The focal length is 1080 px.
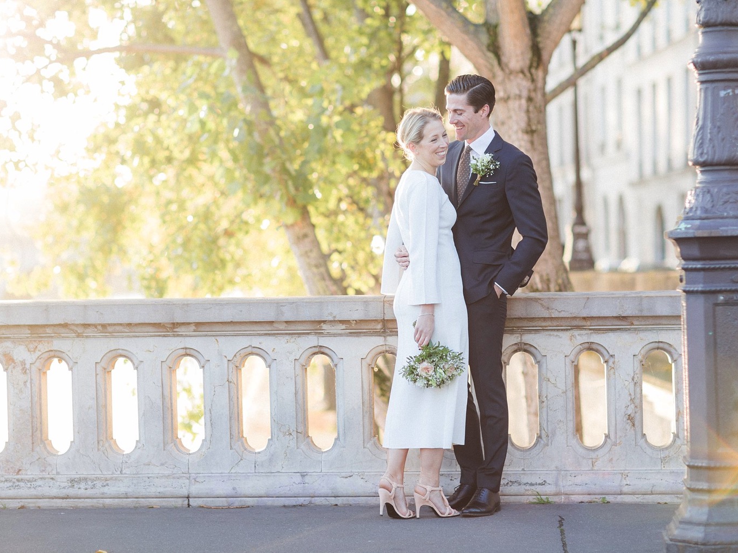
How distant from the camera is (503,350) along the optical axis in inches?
235

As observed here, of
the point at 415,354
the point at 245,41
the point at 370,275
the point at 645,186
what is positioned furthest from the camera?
the point at 645,186

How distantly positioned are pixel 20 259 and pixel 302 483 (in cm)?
1384

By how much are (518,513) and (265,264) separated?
1361cm

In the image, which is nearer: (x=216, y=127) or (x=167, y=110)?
(x=216, y=127)

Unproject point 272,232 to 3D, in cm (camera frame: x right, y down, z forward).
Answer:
(-155, -70, 1733)

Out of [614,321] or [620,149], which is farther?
[620,149]

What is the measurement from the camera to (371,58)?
14063 millimetres

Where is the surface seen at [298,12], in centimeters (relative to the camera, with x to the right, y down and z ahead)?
(-103, -387, 1584)

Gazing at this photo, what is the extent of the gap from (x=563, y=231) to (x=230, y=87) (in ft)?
158

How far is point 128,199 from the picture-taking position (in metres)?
17.7

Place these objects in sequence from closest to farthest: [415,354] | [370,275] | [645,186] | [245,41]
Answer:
1. [415,354]
2. [245,41]
3. [370,275]
4. [645,186]

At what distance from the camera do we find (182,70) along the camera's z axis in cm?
1471

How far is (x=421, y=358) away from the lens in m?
5.39

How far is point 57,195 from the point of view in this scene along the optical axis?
1770 centimetres

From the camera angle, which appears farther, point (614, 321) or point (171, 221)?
point (171, 221)

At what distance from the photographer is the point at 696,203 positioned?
431 cm

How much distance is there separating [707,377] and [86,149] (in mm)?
12537

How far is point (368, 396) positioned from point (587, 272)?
1858 centimetres

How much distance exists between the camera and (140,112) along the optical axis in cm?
1599

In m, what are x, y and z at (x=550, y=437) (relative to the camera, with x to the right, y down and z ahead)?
(1.00, 0.89, 5.93)

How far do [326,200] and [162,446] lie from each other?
6.95m

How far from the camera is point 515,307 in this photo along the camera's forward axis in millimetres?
5863
